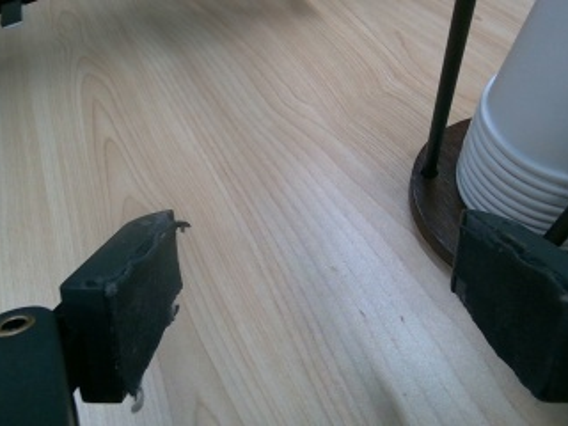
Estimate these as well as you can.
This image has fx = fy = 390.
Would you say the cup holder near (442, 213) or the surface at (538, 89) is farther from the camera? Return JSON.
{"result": "cup holder near (442, 213)"}

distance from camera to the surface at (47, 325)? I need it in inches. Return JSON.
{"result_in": 2.4}

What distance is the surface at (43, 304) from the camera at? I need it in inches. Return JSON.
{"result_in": 7.8}

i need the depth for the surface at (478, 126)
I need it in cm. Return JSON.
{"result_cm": 16.2}

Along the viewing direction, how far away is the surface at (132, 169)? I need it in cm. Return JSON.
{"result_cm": 24.5}

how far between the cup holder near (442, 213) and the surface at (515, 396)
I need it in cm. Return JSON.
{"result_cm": 8.1}

